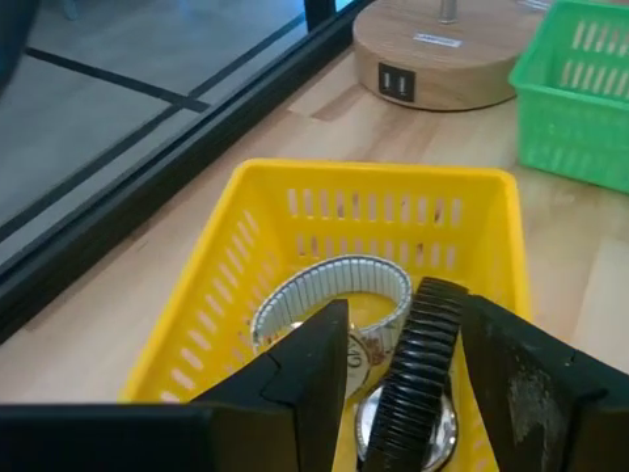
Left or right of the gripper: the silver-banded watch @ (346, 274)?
Left, no doubt.
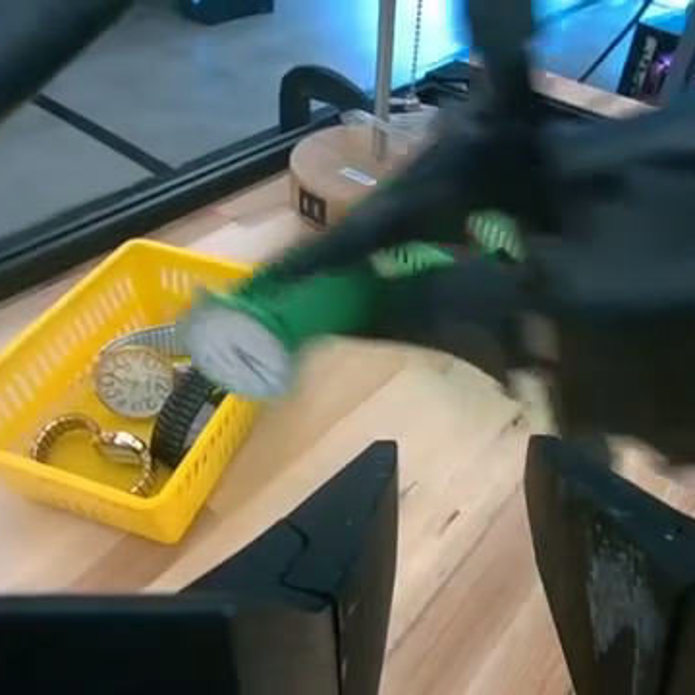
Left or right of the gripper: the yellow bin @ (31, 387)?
Left, no doubt.
